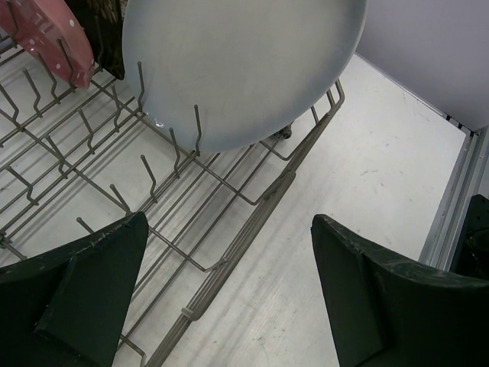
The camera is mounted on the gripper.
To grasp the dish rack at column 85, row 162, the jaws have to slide left.
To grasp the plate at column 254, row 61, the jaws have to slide right.
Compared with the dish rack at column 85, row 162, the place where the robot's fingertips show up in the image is lower.
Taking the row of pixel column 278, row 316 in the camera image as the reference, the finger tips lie above it.
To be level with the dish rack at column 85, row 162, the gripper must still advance 19.8 cm.
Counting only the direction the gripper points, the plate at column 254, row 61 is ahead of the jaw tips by 20.5 cm.
